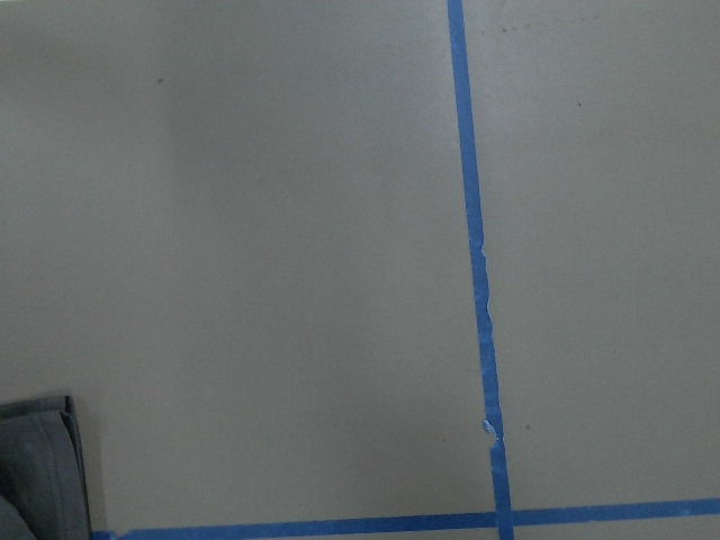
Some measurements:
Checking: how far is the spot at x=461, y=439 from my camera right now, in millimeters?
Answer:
~342mm
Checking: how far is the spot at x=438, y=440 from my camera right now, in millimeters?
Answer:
~344mm
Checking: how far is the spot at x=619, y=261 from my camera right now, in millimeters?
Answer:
~339mm
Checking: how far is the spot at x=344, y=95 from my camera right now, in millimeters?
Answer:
~365mm
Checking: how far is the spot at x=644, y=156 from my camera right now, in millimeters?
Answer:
~341mm
